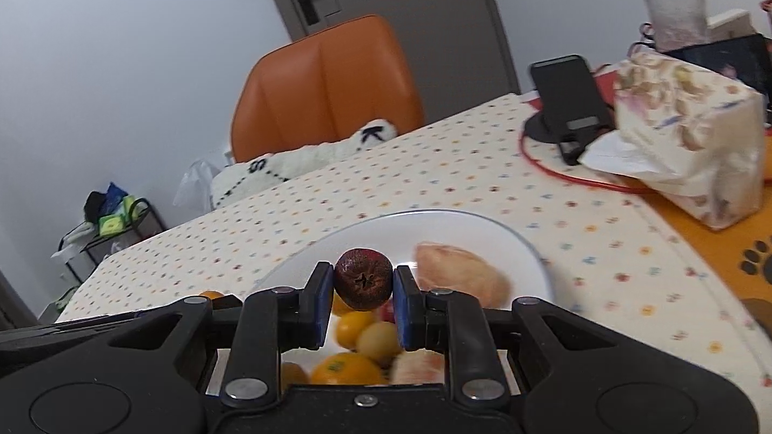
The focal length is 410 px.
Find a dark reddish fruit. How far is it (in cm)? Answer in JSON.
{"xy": [364, 278], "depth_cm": 13.0}
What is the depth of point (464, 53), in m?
1.667
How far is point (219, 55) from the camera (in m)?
1.596
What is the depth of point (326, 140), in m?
0.869
